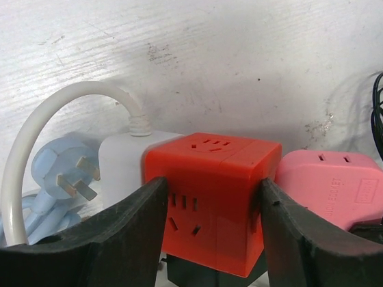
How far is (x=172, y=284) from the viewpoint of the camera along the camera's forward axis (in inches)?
9.67

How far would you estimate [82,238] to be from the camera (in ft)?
0.250

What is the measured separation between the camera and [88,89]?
19.9cm

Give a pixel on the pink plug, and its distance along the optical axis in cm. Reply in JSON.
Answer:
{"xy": [331, 186], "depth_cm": 13.7}

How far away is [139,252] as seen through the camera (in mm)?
101

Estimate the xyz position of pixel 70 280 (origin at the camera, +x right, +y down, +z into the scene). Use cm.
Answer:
(-2.3, 2.7, 5.9)

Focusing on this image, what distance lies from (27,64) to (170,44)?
0.292ft

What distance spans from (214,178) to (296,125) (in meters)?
0.123

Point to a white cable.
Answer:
(36, 132)

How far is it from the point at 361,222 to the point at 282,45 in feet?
0.445

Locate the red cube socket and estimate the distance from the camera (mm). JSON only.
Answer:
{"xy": [208, 162], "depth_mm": 139}

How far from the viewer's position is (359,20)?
0.217 metres

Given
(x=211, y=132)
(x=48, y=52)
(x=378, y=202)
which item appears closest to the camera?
(x=378, y=202)

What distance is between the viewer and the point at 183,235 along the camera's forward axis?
0.499 ft

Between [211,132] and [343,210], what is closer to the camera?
[343,210]

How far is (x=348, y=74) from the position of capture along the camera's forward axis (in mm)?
226

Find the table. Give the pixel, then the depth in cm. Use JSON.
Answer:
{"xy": [276, 50], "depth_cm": 21.4}

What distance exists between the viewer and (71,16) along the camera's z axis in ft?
0.629

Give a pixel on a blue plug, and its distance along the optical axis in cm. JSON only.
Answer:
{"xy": [68, 173], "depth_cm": 19.0}

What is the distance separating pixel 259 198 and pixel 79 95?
13.5cm

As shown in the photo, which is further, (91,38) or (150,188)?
(91,38)

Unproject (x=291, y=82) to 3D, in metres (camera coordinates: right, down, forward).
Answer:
(0.077, -0.046, 0.221)
